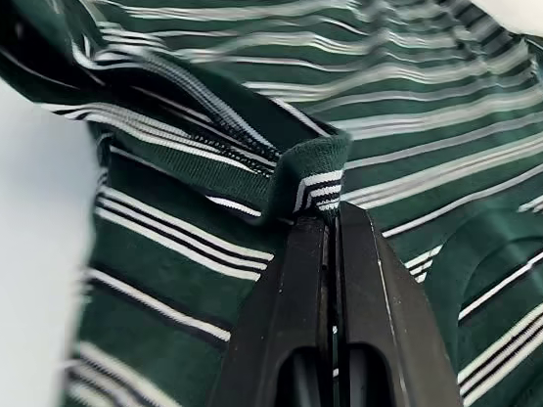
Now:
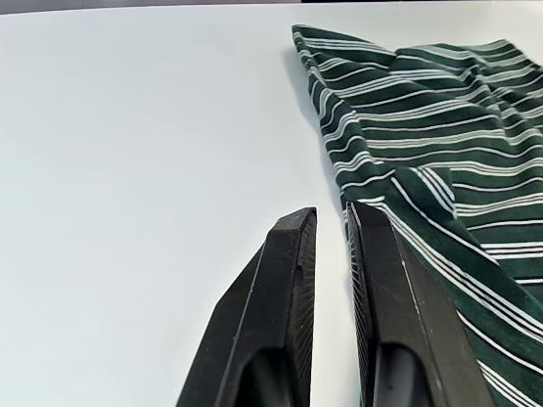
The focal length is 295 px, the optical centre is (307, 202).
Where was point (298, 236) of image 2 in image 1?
on the gripper
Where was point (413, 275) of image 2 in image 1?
on the gripper
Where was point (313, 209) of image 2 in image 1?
moved
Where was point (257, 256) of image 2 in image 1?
on the gripper
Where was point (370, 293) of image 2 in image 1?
on the gripper
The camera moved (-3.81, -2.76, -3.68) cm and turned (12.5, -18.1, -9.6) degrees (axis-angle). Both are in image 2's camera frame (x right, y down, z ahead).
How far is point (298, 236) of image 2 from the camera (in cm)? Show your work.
Same point in image 1: it moves with the camera, so can't triangulate
Depth by eye ≈ 7.4 cm
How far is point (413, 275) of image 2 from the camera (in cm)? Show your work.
Same point in image 1: it moves with the camera, so can't triangulate
Depth by eye ≈ 6.4 cm
